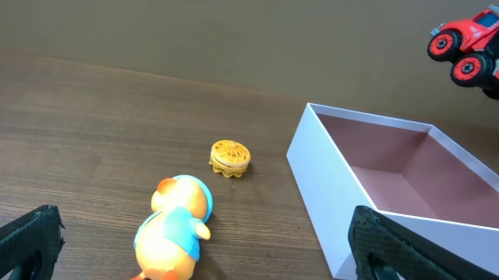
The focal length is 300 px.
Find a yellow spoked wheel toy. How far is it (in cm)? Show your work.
Pixel: (229, 154)
Opposite edges: (211, 153), (247, 165)
Apparent span = √((247 − 211)² + (165 − 153)²) = 38 px
Physical span ≈ 4.7 cm
Distance from the camera = focal length × physical span / apparent span = 300 × 4.7 / 38 = 37.1 cm
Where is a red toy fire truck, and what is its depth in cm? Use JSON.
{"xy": [467, 39], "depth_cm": 27.7}
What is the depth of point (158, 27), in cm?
57.5
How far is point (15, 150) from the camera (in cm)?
35.1
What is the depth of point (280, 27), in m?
0.58
